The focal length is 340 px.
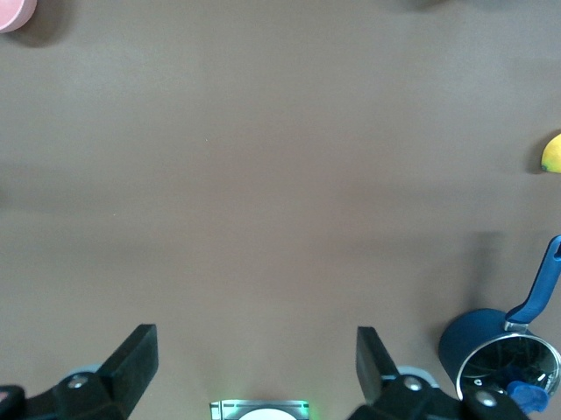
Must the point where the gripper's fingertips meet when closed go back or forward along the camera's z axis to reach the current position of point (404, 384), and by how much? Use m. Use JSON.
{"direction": "back", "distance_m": 0.060}

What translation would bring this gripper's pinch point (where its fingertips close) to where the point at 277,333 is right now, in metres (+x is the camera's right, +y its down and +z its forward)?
(0.001, 0.167, 0.462)

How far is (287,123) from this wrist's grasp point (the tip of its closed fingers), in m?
0.405

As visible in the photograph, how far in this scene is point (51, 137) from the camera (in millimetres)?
526

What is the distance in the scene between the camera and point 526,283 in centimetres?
59.7

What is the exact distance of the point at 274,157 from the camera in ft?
1.749

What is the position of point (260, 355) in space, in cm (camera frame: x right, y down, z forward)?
(-4.2, 27.4, 64.0)

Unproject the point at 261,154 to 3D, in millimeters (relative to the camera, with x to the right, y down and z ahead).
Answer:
(-33, -89, 532)

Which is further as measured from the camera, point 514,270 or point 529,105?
point 514,270

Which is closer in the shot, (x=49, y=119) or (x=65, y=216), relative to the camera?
(x=49, y=119)

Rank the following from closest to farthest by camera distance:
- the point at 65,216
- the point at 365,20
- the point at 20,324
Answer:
the point at 365,20 < the point at 65,216 < the point at 20,324

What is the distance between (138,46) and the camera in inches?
19.25

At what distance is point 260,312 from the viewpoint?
0.613 m

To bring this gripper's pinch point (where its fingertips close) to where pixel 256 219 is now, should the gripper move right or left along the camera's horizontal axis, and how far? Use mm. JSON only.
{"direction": "left", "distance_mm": 33}

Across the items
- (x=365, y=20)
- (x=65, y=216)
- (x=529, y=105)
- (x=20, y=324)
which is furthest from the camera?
(x=20, y=324)

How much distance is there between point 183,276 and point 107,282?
0.453 feet

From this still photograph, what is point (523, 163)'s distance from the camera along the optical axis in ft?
1.757

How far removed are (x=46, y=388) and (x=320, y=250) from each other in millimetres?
607

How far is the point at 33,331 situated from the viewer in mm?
627

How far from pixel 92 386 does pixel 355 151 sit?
0.483 m

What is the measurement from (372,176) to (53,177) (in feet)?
1.688

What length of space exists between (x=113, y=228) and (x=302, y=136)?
35.1 cm

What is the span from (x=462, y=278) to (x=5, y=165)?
78.6 centimetres

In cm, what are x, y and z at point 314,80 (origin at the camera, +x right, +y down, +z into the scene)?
(4.7, -19.4, 50.2)

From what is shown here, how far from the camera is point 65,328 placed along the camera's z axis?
0.625 metres

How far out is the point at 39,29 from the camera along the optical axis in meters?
0.483

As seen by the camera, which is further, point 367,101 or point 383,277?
point 383,277
